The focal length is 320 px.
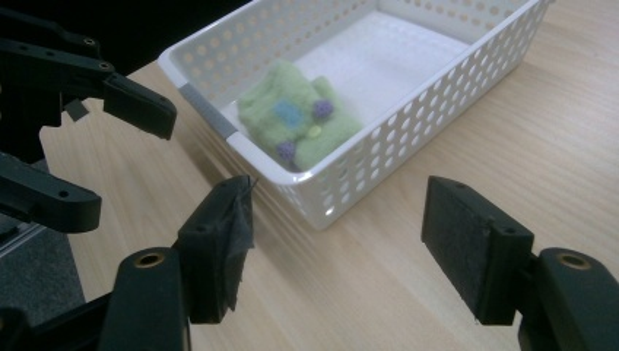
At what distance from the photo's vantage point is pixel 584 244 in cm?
20.2

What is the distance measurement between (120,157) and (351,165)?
26.8cm

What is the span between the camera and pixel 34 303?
36.62 inches

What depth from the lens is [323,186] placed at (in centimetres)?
19.2

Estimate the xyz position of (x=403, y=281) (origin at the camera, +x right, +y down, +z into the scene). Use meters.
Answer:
(0.064, 0.070, 0.211)

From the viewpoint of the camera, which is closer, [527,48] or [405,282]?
[405,282]

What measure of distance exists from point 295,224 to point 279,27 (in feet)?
0.710

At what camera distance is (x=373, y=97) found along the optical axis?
1.032 feet

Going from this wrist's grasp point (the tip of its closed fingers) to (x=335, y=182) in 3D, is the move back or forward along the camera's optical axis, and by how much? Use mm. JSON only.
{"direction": "forward", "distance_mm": 87}

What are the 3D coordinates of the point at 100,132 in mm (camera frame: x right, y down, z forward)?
(-245, -52, 371)

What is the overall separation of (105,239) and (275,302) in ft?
0.557

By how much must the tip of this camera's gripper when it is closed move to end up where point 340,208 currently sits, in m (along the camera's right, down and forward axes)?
(0.015, 0.015, 0.121)

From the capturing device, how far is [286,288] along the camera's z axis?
224mm

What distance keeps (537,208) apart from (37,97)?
0.314 metres

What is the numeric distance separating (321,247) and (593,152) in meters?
0.216

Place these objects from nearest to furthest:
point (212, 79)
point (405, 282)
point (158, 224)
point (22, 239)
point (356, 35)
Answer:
point (405, 282)
point (158, 224)
point (212, 79)
point (356, 35)
point (22, 239)

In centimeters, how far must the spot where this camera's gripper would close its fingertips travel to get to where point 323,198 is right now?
9.2

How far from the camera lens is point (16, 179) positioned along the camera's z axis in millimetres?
113

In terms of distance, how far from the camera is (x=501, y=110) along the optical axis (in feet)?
0.899

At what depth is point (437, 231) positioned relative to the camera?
9.2 centimetres

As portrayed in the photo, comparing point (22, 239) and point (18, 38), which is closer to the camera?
point (18, 38)

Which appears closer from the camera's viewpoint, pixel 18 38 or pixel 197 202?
pixel 18 38

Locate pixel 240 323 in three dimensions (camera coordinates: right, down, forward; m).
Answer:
(-0.047, 0.101, 0.216)

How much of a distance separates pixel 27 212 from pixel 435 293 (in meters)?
0.215

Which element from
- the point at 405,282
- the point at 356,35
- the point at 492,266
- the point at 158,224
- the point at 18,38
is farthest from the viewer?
the point at 356,35

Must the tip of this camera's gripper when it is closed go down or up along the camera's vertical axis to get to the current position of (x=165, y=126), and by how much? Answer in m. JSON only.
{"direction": "up", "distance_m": 0.037}

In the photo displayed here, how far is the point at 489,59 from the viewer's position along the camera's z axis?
0.787 feet
